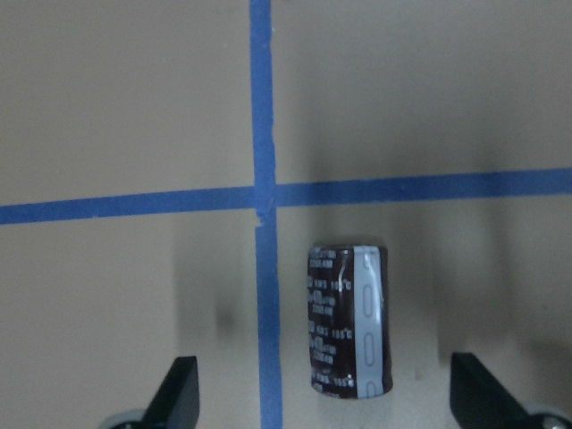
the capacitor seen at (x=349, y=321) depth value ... 139 mm
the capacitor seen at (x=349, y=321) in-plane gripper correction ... 8 mm to the right, 24 mm up
